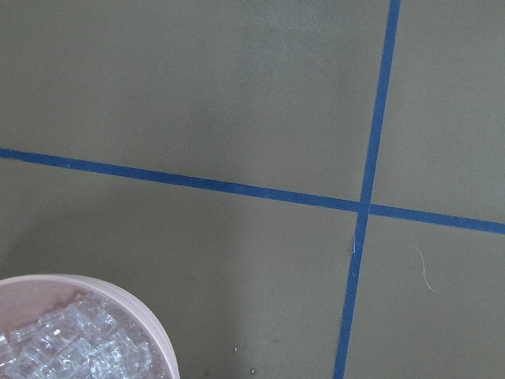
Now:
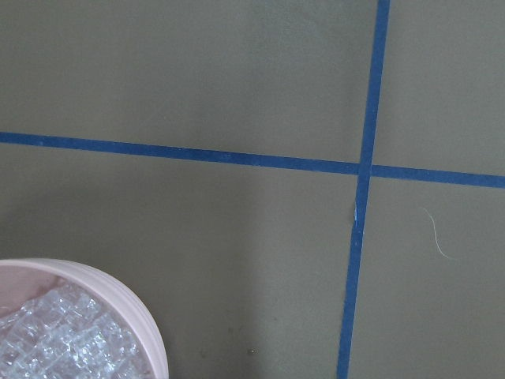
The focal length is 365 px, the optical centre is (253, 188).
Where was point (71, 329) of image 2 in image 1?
[88, 343]
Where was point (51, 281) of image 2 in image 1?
[69, 296]
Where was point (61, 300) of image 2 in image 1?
[78, 315]
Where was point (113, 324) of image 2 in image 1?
[128, 340]
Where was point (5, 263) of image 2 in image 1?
[42, 277]
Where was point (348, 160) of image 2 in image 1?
[349, 198]
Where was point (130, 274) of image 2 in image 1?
[143, 293]
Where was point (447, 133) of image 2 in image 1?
[437, 180]
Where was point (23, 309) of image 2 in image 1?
[39, 322]
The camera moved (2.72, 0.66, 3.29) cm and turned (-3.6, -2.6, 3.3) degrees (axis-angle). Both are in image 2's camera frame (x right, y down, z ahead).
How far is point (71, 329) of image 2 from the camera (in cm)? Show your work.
Same point in image 1: (88, 343)
Lens distortion: small
Without the rotation = (88, 343) rotated by (3.6, 2.6, -3.3) degrees = (119, 322)
Parallax in x = 119 - 71 = 48 px
Pixels from centre = 119 - 253 = -134 px
Depth = (focal length × move right - pixels from centre × move ahead) / parallax = (365 × 2.72 - (-134) × 3.29) / 48 = (992.8 - (-440.86)) / 48 = 1433.66 / 48 = 29.9 cm
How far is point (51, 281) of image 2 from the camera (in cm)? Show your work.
Same point in image 1: (69, 296)
Lens distortion: small
Without the rotation = (69, 296) rotated by (3.6, 2.6, -3.3) degrees = (98, 279)
Parallax in x = 98 - 51 = 47 px
Pixels from centre = 98 - 253 = -155 px
Depth = (focal length × move right - pixels from centre × move ahead) / parallax = (365 × 2.72 - (-155) × 3.29) / 47 = (992.8 - (-509.95)) / 47 = 1502.75 / 47 = 32.0 cm
